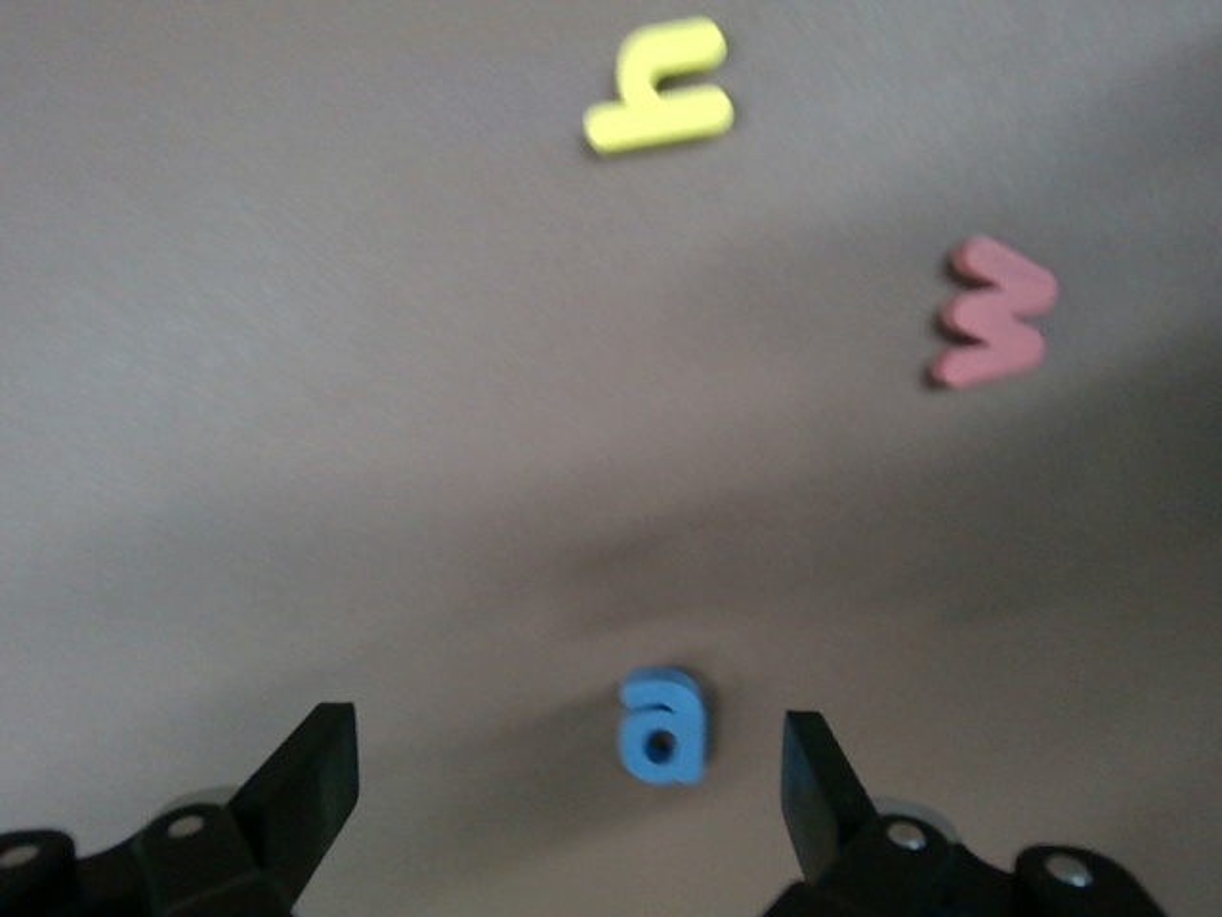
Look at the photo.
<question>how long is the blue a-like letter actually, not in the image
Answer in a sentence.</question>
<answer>I'd say 34 mm.</answer>
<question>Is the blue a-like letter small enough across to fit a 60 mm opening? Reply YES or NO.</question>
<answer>YES.</answer>
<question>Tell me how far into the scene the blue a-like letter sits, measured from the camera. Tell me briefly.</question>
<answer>Somewhere near 210 mm.</answer>
